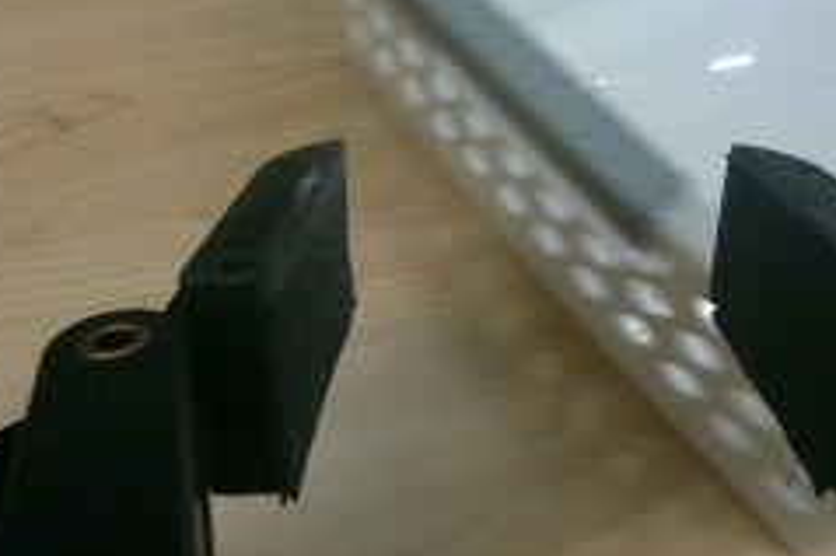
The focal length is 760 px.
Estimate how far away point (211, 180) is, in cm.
22.3
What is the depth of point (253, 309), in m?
0.071
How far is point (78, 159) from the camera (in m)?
0.226
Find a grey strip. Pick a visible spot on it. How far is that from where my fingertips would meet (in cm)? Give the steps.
Where the fingertips would meet: pixel (530, 229), depth ≈ 11.4 cm
Grey strip: pixel (536, 89), depth ≈ 14.8 cm
Forward = object depth - fingertip depth = 14.8 - 11.4 = 3.4 cm
Right of the fingertips ≈ 0.4 cm
Down from the fingertips ≈ -2.5 cm
Total distance = sqrt(forward^2 + right^2 + down^2) = sqrt(3.4^2 + 0.4^2 + (-2.5)^2) = 4.2 cm
